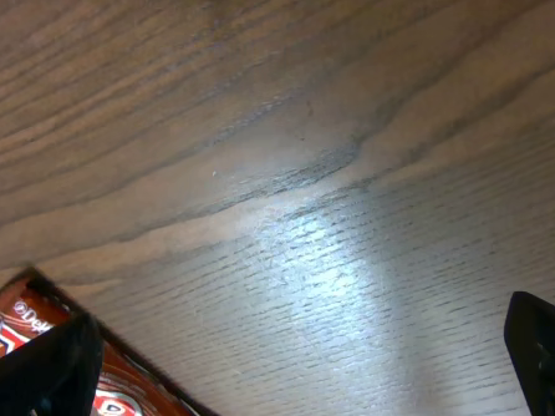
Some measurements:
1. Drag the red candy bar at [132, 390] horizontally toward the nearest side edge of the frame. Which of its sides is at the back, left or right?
Right
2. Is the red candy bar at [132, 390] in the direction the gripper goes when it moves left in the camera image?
Yes
